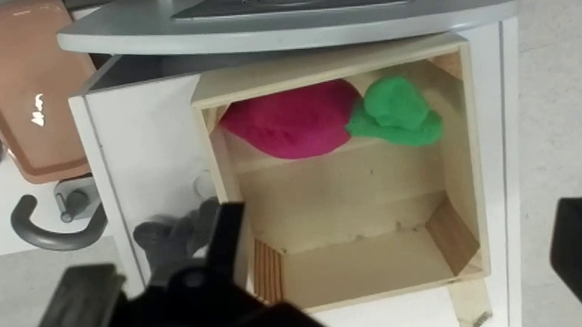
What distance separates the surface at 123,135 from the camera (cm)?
33.3 cm.
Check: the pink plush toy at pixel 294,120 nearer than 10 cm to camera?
Nope.
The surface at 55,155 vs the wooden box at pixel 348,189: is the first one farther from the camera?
Yep.
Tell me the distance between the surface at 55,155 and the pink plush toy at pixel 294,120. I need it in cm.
55.5 cm.
